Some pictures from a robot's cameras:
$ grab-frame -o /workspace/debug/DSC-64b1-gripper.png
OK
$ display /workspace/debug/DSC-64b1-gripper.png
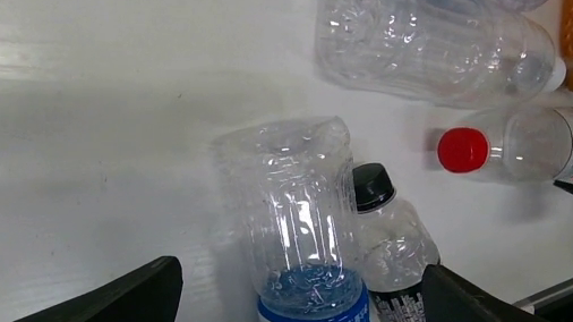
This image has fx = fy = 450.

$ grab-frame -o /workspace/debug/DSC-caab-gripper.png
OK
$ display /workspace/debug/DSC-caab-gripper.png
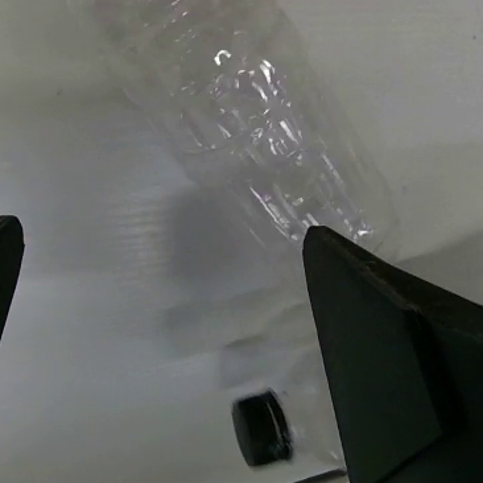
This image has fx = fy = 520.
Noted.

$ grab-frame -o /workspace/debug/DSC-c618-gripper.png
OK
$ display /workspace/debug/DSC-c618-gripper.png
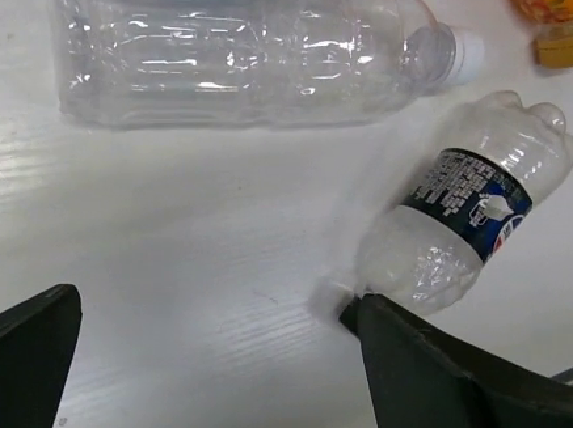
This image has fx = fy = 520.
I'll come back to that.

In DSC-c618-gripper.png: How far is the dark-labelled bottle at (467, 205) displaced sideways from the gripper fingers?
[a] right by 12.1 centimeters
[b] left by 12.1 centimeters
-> [a] right by 12.1 centimeters
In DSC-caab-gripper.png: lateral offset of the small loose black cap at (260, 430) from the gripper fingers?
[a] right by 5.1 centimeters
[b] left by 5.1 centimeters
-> [a] right by 5.1 centimeters
